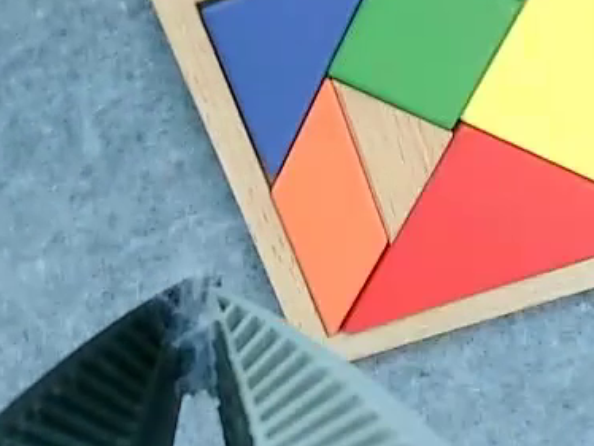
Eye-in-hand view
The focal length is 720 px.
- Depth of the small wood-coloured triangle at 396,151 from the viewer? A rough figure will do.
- The small wood-coloured triangle at 396,151 is at a depth of 19 centimeters.
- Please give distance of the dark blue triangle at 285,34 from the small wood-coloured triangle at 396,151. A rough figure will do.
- The 3D distance between the dark blue triangle at 285,34 and the small wood-coloured triangle at 396,151 comes to 4 centimeters.
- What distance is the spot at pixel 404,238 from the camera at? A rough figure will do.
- Along the camera's viewing axis, the spot at pixel 404,238 is 20 centimeters out.
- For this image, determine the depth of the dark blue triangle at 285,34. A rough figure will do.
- Along the camera's viewing axis, the dark blue triangle at 285,34 is 17 centimeters out.
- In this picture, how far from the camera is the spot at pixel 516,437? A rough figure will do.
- The camera sees the spot at pixel 516,437 at a depth of 23 centimeters.
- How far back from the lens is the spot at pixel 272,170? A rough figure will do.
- From the viewpoint of this photo, the spot at pixel 272,170 is 19 centimeters away.
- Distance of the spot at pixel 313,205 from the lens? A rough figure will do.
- The spot at pixel 313,205 lies at roughly 19 centimeters from the camera.
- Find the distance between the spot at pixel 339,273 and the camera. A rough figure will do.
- The spot at pixel 339,273 has a depth from the camera of 20 centimeters.
